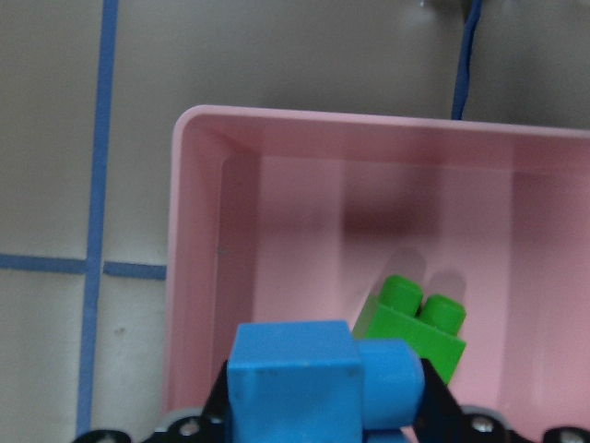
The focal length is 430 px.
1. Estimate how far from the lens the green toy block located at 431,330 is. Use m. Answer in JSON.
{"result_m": 0.277}
